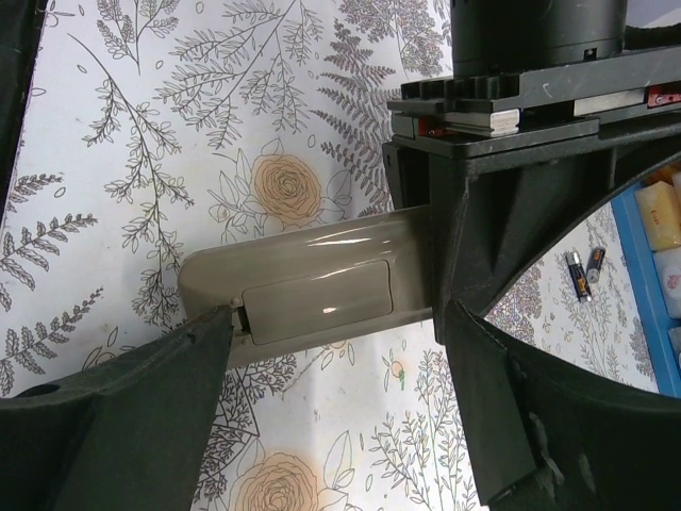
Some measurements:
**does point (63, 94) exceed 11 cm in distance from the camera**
yep

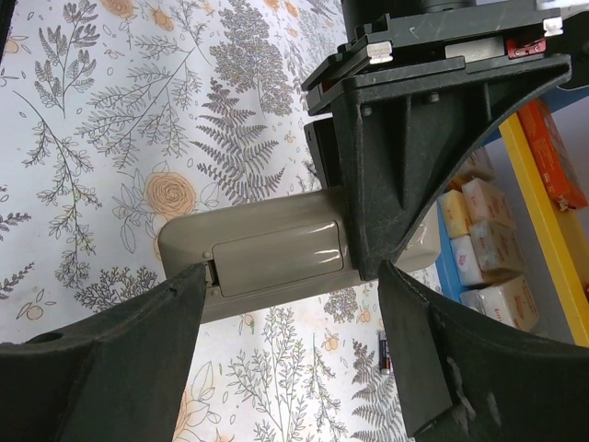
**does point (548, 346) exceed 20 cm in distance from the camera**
nope

